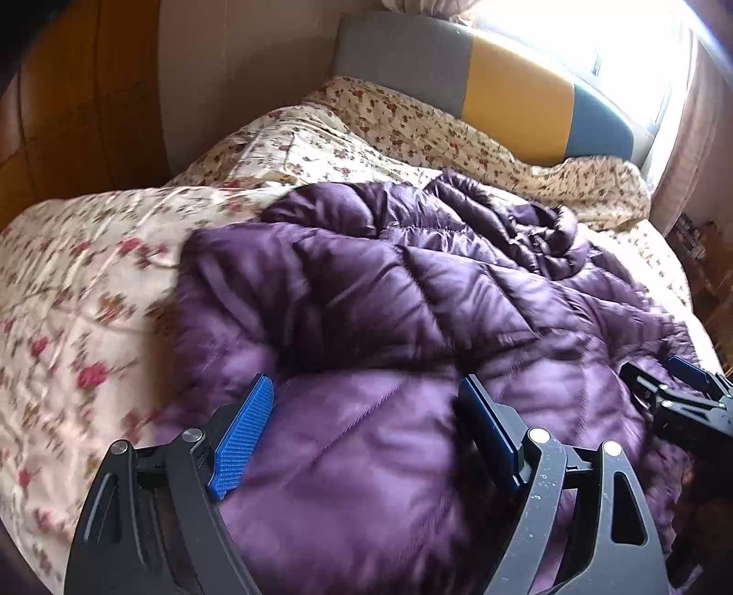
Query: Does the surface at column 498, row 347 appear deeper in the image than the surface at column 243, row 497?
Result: Yes.
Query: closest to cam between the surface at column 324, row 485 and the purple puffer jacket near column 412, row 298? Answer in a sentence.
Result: Comparing the surface at column 324, row 485 with the purple puffer jacket near column 412, row 298, the nearer to the camera is the surface at column 324, row 485.
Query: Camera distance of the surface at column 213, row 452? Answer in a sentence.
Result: In this image, the depth of the surface at column 213, row 452 is roughly 6.2 centimeters.
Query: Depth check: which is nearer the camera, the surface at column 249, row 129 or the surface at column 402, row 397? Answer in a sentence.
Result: From the camera's viewpoint, the closer of the surface at column 249, row 129 and the surface at column 402, row 397 is the surface at column 402, row 397.
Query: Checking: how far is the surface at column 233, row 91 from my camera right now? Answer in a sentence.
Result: The scene depth at the surface at column 233, row 91 is 84.5 centimeters.
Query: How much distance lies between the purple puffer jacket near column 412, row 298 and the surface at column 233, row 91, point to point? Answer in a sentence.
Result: distance from the purple puffer jacket near column 412, row 298 to the surface at column 233, row 91 is roughly 130.9 centimeters
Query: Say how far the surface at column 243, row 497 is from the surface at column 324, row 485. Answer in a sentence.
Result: The straight-line distance between the surface at column 243, row 497 and the surface at column 324, row 485 is 2.6 centimeters.
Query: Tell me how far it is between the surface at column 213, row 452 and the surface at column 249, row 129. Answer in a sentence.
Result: The distance from the surface at column 213, row 452 to the surface at column 249, row 129 is 59.8 centimeters.
